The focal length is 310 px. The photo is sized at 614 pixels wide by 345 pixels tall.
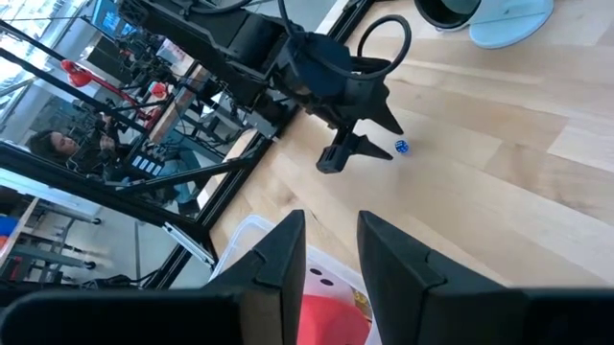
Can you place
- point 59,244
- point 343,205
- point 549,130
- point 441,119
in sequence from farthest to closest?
1. point 59,244
2. point 343,205
3. point 441,119
4. point 549,130

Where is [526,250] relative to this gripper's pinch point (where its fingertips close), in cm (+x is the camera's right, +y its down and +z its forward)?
(21.2, 6.2, 20.3)

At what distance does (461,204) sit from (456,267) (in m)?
0.352

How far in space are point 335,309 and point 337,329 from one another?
16mm

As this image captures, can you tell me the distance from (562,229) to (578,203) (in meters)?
0.030

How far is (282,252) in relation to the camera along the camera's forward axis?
0.073 m

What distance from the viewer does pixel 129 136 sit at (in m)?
1.995

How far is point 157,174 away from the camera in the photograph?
6.731 feet

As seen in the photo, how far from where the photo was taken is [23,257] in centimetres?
381.5

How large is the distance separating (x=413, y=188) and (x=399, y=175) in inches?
1.36

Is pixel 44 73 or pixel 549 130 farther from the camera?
pixel 44 73

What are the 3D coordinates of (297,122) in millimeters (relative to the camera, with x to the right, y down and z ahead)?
(-19, -117, 752)

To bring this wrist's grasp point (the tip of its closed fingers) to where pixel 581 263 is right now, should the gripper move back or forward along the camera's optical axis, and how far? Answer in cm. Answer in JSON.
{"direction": "forward", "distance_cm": 16.9}

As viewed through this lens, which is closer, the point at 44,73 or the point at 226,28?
the point at 226,28

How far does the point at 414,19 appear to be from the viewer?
24.31 inches

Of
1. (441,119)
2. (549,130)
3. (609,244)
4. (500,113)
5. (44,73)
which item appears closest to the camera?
(609,244)

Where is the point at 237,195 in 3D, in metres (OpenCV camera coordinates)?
(-0.174, 0.061, 0.793)

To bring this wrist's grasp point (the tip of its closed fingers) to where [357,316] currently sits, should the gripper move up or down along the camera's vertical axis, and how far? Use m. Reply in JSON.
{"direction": "down", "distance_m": 0.112}

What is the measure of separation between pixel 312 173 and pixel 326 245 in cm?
16.4

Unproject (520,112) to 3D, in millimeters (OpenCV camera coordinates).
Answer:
(265, -72, 381)

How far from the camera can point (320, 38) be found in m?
0.337

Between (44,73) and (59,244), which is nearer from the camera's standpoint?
(44,73)

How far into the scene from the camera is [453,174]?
0.406 meters

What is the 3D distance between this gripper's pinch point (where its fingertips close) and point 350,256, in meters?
0.370

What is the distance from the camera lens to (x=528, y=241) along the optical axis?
12.36 inches

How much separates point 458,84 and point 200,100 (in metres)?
1.712

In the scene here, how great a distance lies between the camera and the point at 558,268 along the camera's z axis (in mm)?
288
